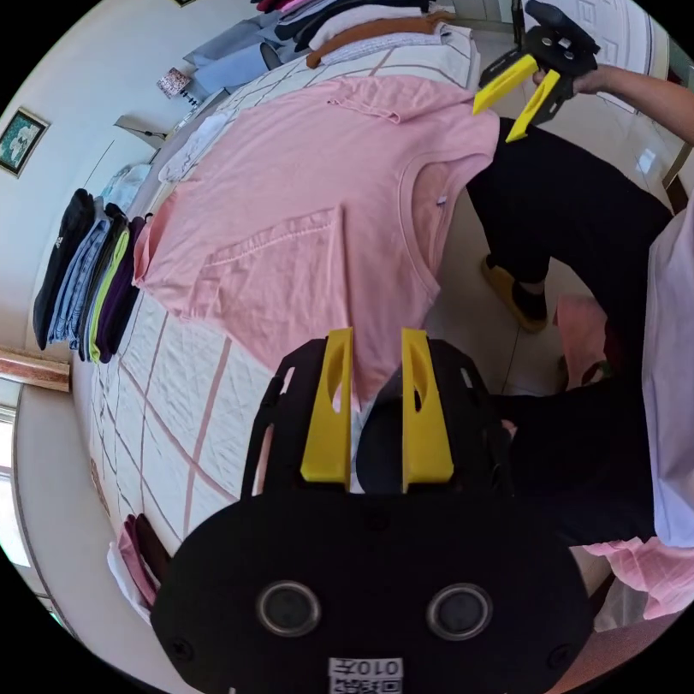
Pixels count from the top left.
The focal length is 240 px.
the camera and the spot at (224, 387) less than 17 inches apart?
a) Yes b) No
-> a
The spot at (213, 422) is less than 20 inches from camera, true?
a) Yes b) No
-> a
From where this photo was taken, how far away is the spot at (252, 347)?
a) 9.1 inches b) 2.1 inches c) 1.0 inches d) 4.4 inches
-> a
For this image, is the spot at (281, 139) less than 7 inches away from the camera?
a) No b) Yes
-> a
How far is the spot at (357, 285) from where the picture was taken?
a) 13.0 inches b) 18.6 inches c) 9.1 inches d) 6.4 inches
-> c
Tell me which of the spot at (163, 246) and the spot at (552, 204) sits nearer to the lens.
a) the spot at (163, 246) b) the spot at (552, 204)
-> b
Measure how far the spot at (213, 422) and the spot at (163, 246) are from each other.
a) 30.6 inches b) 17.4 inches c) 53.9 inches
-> b
